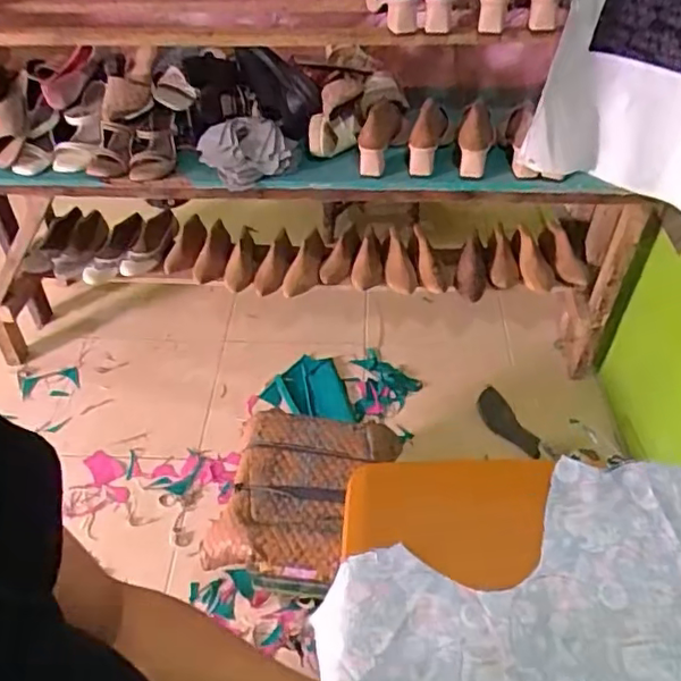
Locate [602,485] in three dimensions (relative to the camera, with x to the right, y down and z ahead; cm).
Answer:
(28.1, 15.5, 70.1)

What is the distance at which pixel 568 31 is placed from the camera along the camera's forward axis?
1178mm

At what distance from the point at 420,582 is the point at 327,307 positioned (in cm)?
148.1

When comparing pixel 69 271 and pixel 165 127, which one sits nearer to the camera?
pixel 165 127

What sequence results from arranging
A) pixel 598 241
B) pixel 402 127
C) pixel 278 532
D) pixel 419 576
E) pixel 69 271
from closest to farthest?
pixel 419 576, pixel 278 532, pixel 402 127, pixel 598 241, pixel 69 271

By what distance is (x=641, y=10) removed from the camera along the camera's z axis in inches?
45.54

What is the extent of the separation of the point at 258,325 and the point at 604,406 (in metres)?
1.017

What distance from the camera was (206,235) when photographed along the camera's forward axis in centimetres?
186.2

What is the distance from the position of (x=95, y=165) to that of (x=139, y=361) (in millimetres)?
646

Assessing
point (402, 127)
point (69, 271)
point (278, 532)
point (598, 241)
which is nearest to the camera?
point (278, 532)

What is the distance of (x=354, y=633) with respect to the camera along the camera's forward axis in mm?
579

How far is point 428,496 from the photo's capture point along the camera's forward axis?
69.1 cm

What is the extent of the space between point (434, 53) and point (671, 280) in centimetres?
72.6

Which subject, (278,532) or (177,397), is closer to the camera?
(278,532)

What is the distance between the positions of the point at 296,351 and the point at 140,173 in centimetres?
76.1

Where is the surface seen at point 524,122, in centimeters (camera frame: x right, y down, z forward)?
(35.8, -42.4, 125.6)

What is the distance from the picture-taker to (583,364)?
1725 millimetres

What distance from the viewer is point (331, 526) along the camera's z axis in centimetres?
116.4

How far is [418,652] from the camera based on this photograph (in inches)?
22.75

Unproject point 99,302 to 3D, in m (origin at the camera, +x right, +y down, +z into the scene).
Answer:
(-0.774, -0.122, 2.075)

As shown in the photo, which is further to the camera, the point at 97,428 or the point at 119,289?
the point at 119,289

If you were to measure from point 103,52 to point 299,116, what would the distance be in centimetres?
47.7

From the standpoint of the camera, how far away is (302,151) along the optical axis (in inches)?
55.41
